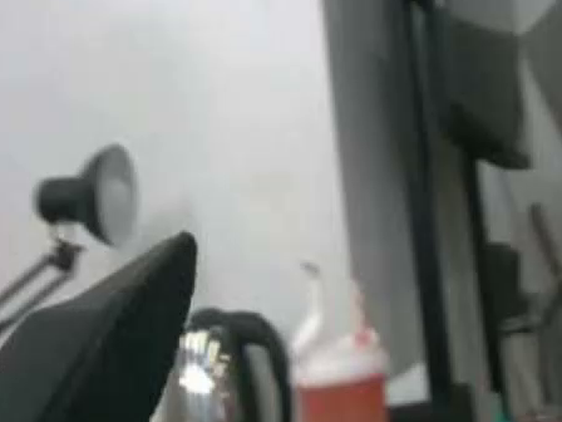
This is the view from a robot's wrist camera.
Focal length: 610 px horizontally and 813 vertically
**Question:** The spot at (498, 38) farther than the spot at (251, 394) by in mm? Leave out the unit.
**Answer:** 335

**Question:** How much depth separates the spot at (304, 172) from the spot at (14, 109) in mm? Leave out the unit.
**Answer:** 324

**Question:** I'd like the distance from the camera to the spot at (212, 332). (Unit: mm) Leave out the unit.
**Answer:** 971

